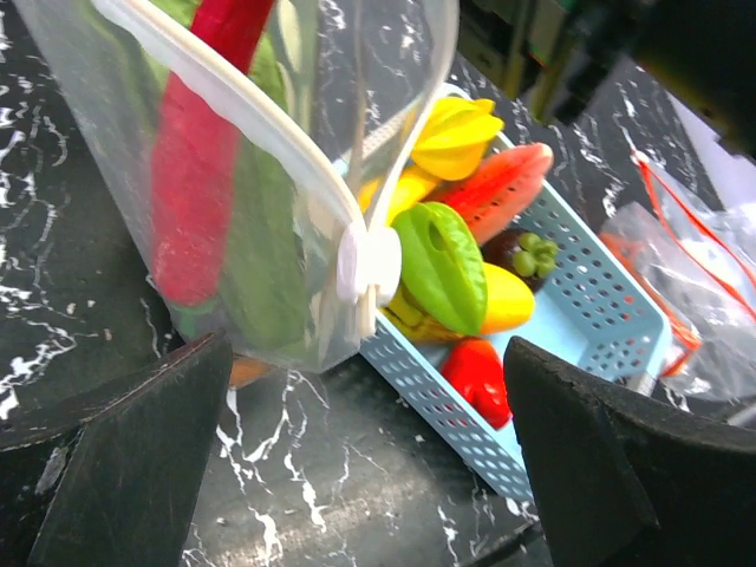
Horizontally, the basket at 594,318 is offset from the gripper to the right.
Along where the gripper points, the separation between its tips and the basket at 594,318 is 19 cm.
